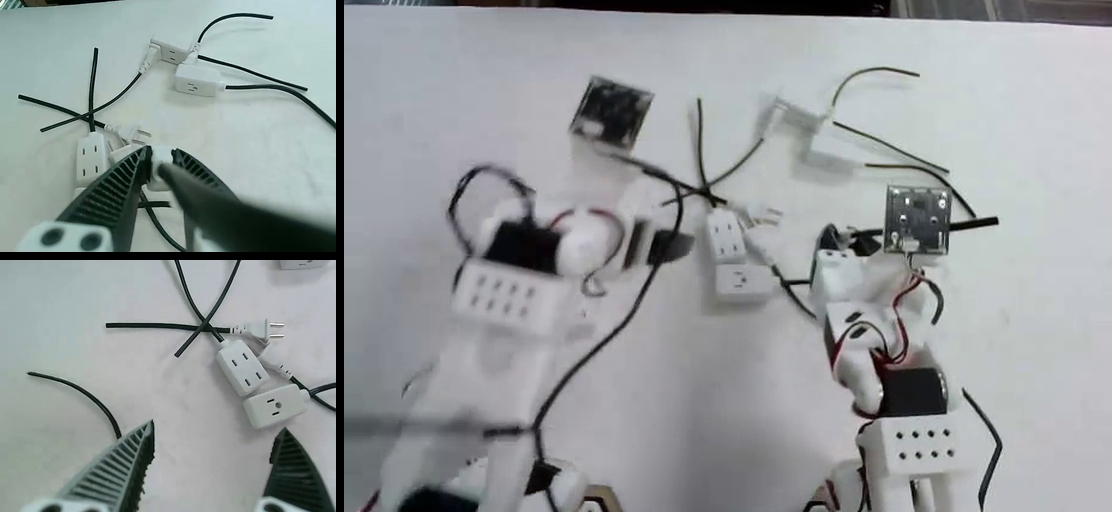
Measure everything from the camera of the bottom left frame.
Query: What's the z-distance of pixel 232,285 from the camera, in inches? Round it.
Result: I'd estimate 10 inches.
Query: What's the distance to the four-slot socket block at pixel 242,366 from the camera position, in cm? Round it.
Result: 22 centimetres.
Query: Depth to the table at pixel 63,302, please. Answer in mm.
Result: I'd estimate 266 millimetres.
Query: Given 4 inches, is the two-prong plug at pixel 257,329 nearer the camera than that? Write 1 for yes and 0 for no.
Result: 0
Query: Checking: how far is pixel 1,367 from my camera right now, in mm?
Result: It's roughly 255 millimetres from the lens.
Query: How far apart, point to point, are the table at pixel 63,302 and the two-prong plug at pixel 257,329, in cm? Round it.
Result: Estimated: 21 centimetres.
